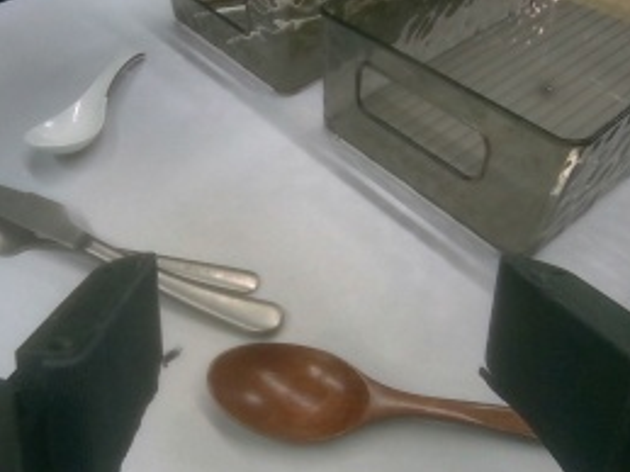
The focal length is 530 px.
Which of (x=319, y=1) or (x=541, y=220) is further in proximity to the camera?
(x=319, y=1)

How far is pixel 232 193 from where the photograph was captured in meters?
0.303

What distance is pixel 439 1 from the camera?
0.349 metres

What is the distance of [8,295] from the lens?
0.848 feet

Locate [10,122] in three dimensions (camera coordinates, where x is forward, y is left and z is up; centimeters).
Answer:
(34.8, 20.8, 7.8)

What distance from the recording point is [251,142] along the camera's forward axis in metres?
0.331

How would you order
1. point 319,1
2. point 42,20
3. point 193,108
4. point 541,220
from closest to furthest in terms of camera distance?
point 541,220 < point 319,1 < point 193,108 < point 42,20

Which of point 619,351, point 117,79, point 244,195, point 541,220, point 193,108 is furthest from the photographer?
point 117,79

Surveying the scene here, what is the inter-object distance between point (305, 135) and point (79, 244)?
150mm

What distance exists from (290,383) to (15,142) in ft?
0.846

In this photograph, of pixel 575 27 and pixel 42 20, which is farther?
pixel 42 20

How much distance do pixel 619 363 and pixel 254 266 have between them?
0.686 feet

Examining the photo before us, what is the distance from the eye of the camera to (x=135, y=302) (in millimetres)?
83

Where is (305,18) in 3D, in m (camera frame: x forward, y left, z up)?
(0.326, 0.007, 0.133)

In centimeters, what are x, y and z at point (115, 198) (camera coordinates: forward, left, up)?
(30.2, 11.7, 2.2)

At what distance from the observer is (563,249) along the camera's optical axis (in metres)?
0.273

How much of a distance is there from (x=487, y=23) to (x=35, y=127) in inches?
12.80

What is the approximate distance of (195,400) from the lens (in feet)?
0.732

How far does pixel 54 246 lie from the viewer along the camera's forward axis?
0.279m

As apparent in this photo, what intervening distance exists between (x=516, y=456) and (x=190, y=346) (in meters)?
0.143

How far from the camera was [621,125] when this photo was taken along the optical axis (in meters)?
0.225

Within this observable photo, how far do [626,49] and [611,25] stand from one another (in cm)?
3.2

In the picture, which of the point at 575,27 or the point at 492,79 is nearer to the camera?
the point at 492,79
